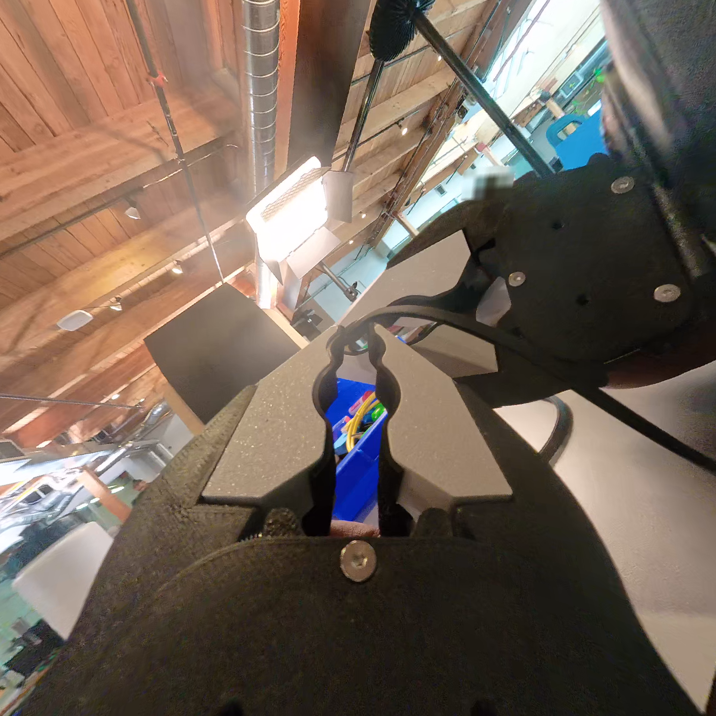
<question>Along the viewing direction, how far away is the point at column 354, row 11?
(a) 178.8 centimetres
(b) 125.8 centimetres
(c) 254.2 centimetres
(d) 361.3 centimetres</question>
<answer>(a)</answer>
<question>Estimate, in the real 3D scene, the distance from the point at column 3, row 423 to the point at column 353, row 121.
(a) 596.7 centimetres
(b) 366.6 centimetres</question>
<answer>(a)</answer>
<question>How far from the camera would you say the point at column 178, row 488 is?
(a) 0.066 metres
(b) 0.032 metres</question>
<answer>(a)</answer>
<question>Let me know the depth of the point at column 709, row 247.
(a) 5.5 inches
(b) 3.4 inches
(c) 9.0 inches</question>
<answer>(b)</answer>
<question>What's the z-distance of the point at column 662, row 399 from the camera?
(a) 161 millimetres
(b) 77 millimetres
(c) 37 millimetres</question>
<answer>(a)</answer>
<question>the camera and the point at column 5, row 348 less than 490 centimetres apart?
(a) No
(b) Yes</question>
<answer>(b)</answer>
